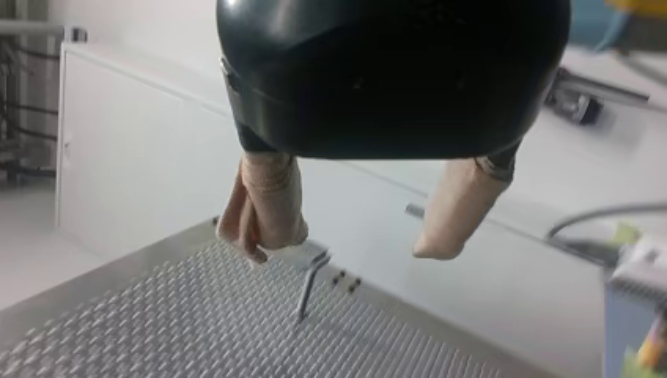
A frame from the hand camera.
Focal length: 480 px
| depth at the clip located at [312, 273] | 24.9 in |
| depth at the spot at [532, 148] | 50.6 in |
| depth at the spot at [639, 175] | 47.1 in |
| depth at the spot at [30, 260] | 66.5 in |
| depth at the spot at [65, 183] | 68.4 in |
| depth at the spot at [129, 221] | 65.1 in |
